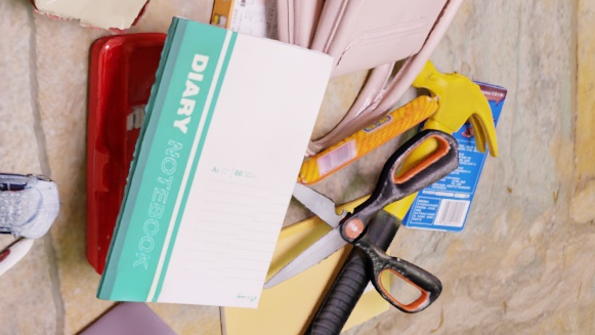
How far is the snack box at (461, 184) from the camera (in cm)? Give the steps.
Edges: (503, 87), (430, 229)
True span ≈ 16.3 cm
Apparent span = sqrt((503 - 430)^2 + (229 - 87)^2) = 160 px
Focal length ≈ 940 px
Distance = focal length * true span / apparent span = 940 * 16.3 / 160 = 95.8 cm
